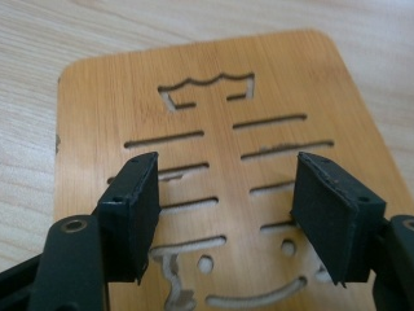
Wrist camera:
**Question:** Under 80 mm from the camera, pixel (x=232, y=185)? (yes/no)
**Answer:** No

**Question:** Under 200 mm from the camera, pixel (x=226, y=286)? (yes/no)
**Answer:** Yes

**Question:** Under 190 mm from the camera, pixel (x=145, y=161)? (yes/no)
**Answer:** Yes

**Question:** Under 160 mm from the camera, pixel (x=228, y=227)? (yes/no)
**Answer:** Yes

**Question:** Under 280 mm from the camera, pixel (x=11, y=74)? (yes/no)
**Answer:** Yes

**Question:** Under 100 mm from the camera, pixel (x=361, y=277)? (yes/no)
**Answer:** Yes

